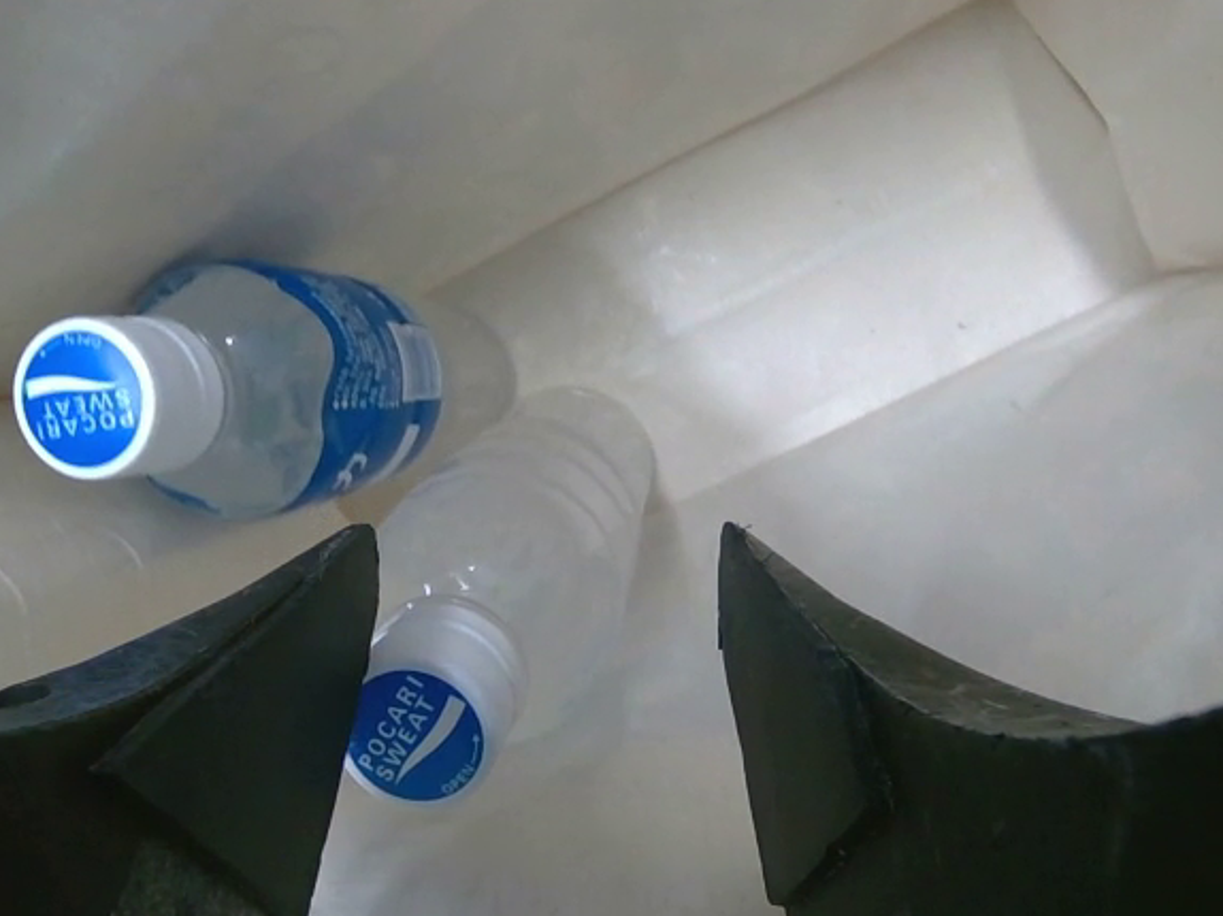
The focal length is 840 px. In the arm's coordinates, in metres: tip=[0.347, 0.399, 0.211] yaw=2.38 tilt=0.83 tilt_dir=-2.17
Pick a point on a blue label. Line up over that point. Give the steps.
Blue label: pixel (418, 733)
Spot straight below the gripper: (636, 466)
Offset right in the picture ~ -0.016 m
Offset up in the picture ~ -0.027 m
Picture right, in the arm's axes = (cos(yaw), sin(yaw)) = (cos(2.38), sin(2.38)) = (-0.724, 0.690)
Picture up, in the arm's axes = (-sin(yaw), cos(yaw)) = (-0.690, -0.724)
Move = offset right * picture right + offset up * picture up = -0.016 * (-0.724, 0.690) + (-0.027) * (-0.690, -0.724) = (0.030, 0.009) m
New position = tip + move = (0.347, 0.399) + (0.030, 0.009) = (0.377, 0.408) m
Distance to move = sqrt(0.030**2 + 0.009**2) = 0.031 m
Lined up before the move (within 0.02 m)? 0.031 >= 0.02, so no
